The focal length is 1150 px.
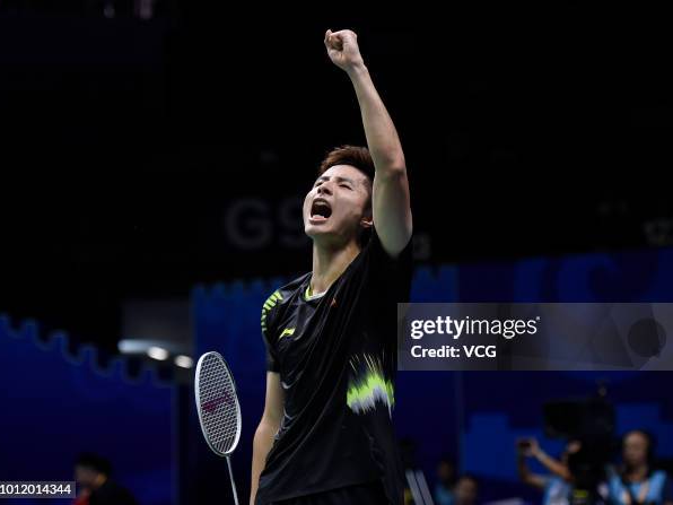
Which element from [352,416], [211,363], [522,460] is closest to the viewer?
[352,416]

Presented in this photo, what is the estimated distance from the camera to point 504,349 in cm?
867

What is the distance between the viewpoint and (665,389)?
857 cm

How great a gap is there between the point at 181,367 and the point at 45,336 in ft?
4.81

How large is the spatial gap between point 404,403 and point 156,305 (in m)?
3.02

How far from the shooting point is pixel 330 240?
8.68 ft

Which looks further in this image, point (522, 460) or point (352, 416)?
point (522, 460)

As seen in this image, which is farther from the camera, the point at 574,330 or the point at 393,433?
the point at 574,330

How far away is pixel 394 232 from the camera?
8.03 feet

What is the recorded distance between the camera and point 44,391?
951 cm

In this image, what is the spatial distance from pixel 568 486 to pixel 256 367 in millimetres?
3234

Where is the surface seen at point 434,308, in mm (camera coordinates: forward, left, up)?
(8852, -750, -434)

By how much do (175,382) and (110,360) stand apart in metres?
0.59

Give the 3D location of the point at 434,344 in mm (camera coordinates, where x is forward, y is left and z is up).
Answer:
(8376, -710, -665)

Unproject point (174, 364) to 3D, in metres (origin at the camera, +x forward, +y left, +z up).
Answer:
(11.98, 1.69, -1.16)

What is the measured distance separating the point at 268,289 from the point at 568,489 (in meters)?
3.67

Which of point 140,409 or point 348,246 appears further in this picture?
point 140,409

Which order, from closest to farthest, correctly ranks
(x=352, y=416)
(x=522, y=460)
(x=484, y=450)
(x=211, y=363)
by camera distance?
(x=352, y=416) → (x=211, y=363) → (x=522, y=460) → (x=484, y=450)

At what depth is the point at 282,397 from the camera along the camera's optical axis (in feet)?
8.95

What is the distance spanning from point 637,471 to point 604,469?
0.33 metres

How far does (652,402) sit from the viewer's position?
861cm

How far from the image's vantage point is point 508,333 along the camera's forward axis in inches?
330

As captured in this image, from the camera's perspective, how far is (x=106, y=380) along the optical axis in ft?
31.5
